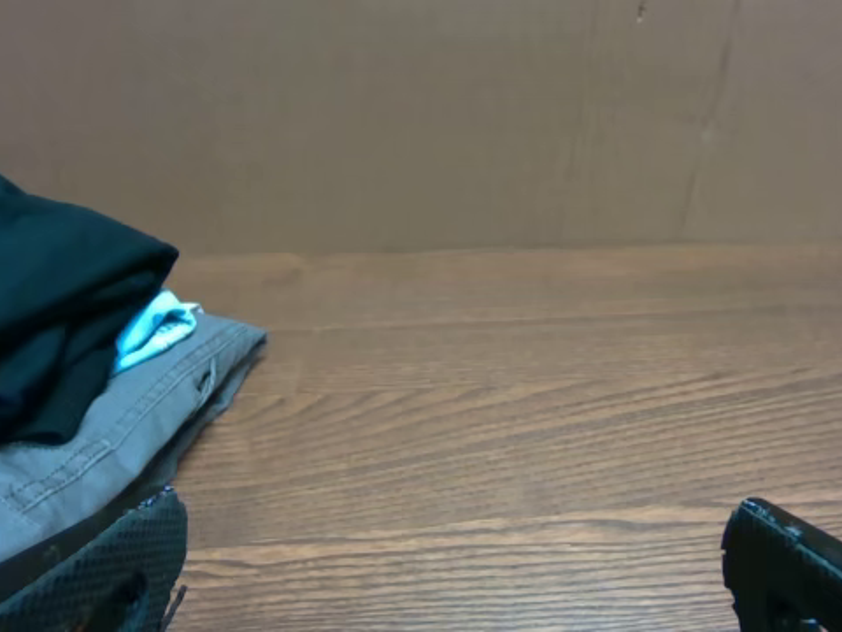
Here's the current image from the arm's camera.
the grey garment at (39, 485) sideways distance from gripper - Left by 0.175 metres
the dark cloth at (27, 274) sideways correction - Left by 0.217 metres
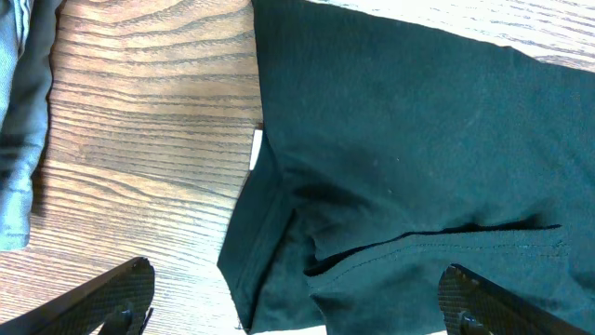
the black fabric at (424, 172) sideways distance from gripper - Right by 0.075 metres
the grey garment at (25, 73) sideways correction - Left by 0.149 metres
